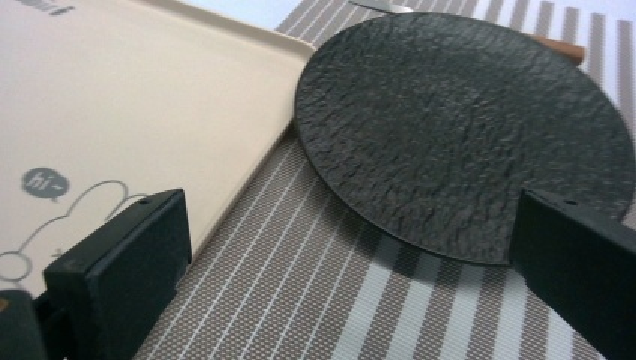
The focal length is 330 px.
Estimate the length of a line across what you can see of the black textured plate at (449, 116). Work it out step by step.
True size ≈ 20.4 cm
Edges: (304, 74), (627, 203)
Size in pixels = sqrt((627 - 304)^2 + (203 - 74)^2) = 348 px
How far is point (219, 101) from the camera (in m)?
0.240
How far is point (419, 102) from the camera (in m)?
0.229
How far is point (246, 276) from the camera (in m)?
0.173
